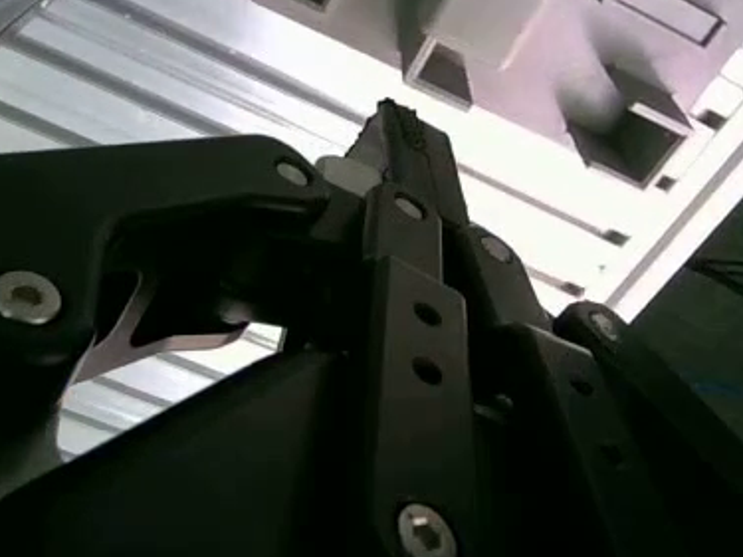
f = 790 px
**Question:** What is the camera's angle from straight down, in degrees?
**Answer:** ~37 deg

